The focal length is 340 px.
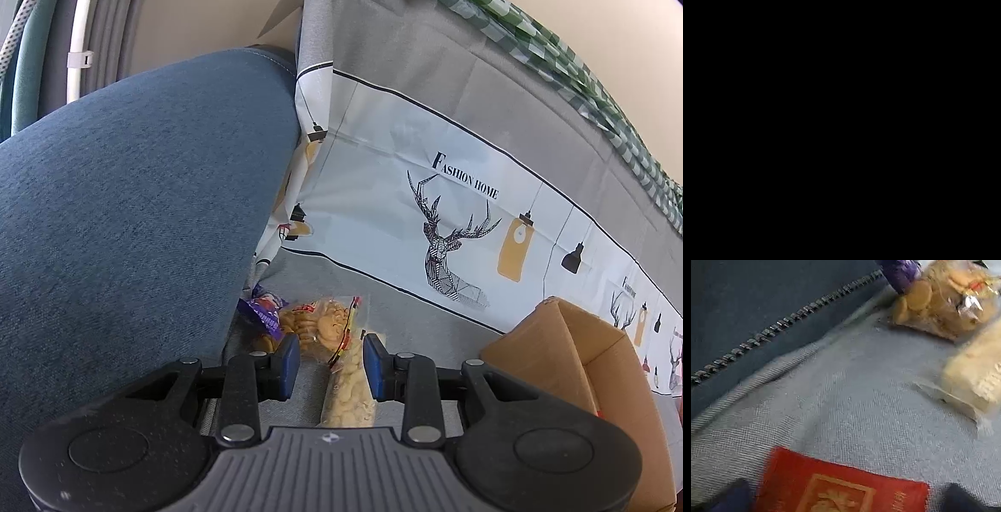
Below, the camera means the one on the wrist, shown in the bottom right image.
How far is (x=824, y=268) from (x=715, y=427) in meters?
0.124

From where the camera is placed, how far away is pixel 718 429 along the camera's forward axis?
0.571ft

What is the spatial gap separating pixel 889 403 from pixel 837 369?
0.146 ft

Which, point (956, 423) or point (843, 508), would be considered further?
point (956, 423)

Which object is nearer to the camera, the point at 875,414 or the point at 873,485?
the point at 873,485

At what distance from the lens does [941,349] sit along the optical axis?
9.93 inches

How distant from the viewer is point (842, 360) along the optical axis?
23.4cm

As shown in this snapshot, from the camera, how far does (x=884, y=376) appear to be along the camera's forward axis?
0.223 meters

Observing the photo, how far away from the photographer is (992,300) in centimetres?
22.0

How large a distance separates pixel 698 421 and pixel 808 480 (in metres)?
0.074

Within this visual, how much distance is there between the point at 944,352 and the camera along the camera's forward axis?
0.250 metres

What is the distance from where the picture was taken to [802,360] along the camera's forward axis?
227mm

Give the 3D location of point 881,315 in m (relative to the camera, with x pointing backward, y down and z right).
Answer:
(-0.282, -0.059, 0.030)

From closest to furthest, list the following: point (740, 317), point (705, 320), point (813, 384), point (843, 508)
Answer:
point (843, 508)
point (705, 320)
point (740, 317)
point (813, 384)

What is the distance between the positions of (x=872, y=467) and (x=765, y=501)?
0.057 m

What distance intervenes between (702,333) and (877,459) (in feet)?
0.356

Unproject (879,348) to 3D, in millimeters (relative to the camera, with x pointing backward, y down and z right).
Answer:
(-247, -27, 25)

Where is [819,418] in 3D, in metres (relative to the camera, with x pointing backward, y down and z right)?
(-0.190, 0.018, -0.015)

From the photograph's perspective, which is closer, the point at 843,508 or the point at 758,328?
the point at 843,508

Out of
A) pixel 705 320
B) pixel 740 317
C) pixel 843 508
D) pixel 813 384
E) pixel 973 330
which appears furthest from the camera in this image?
pixel 973 330

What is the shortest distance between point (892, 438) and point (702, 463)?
0.100 meters

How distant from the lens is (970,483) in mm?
160

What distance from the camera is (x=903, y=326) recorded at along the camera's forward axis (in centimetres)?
27.4
